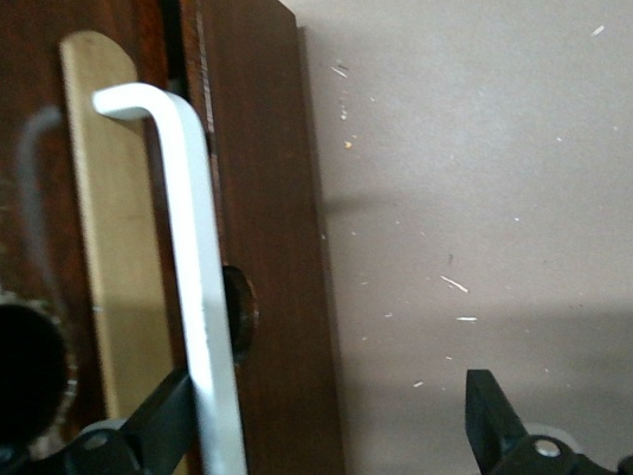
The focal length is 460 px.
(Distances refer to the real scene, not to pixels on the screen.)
Operator: From point (x=325, y=244), how far is point (x=608, y=184)? A rough figure will do.
Robot: 158 millimetres
Operator: Quick one: depth of point (x=66, y=367)? A rough figure will do.
Robot: 134 millimetres
Operator: From the camera's point of view, is point (x=285, y=385) or point (x=57, y=148) farther away?
Robot: Point (x=285, y=385)
Operator: Is point (x=325, y=244) out past 410 millimetres from the camera?
Robot: No
Operator: closest to cam between point (x=386, y=376) and point (x=608, y=184)?
Robot: Point (x=608, y=184)
Operator: How far do you reckon point (x=386, y=376) is from point (x=456, y=162)? A rough figure will do.
Robot: 134 millimetres
Operator: What's the spatial distance between point (x=57, y=148) and point (x=66, y=367)? A rough figure will do.
Robot: 64 millimetres
